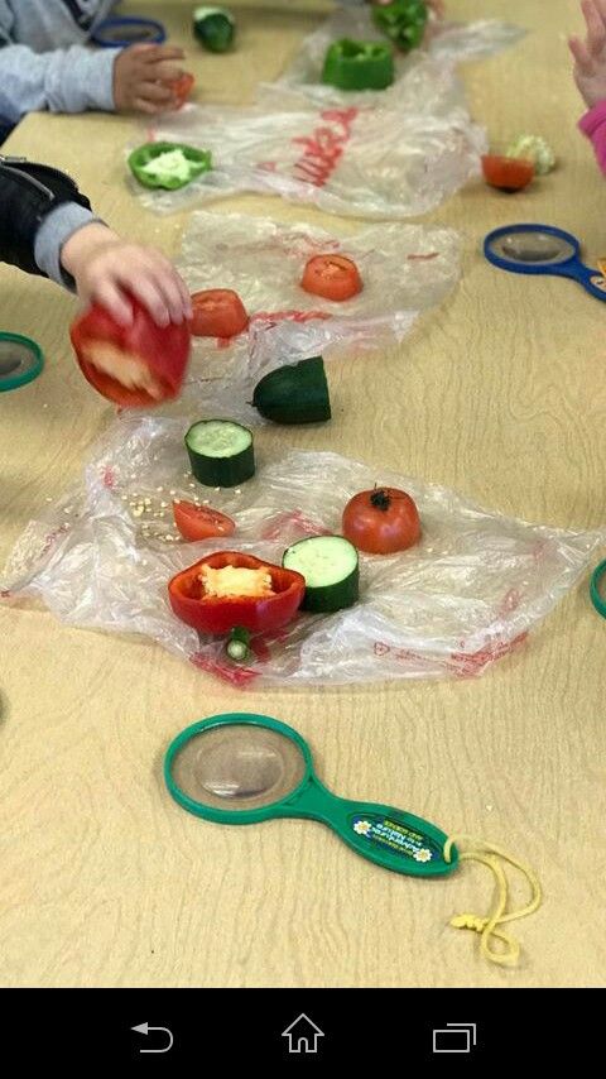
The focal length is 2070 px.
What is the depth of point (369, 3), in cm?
222.9
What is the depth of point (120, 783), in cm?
122.8
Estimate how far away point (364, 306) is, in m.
1.689
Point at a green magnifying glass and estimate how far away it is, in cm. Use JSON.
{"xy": [291, 789], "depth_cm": 122.0}
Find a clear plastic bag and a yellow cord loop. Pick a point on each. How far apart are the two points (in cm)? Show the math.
Clear plastic bag: pixel (322, 157), depth ≈ 192.9 cm
Yellow cord loop: pixel (501, 898), depth ≈ 115.7 cm
Offset in the image plane ≈ 56.4 cm
Depth offset = 192.9 - 115.7 = 77.2 cm
Straight-line distance = sqrt(offset in the image plane^2 + depth offset^2) = sqrt(56.4^2 + 77.2^2) = 95.6 cm
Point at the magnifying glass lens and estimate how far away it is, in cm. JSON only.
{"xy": [237, 767], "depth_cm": 123.6}
